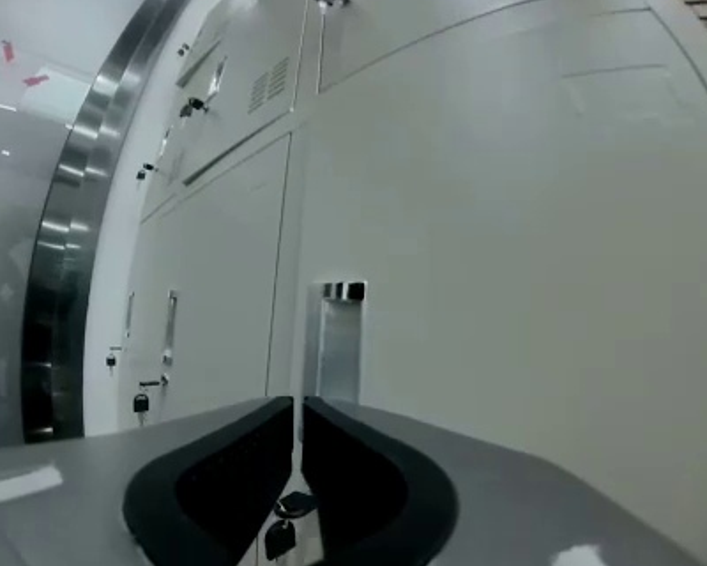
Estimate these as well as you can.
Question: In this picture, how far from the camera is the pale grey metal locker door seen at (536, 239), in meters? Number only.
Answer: 0.126

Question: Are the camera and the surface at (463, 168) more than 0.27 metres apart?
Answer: No

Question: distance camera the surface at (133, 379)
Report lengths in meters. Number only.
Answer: 0.409

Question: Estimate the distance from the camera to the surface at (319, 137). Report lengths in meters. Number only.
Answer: 0.215

